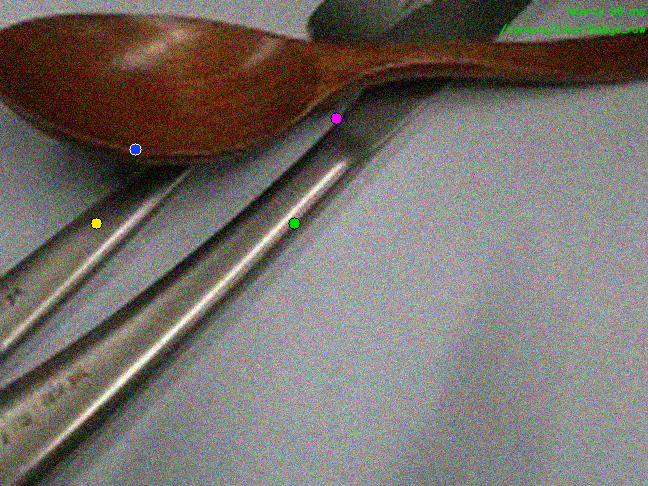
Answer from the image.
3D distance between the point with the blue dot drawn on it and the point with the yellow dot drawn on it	2.0 centimeters
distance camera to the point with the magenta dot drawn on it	17.3 centimeters
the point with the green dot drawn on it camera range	15.2 centimeters
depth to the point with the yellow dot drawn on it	14.5 centimeters
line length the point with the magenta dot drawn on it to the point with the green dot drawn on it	3.3 centimeters
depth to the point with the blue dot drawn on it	13.4 centimeters
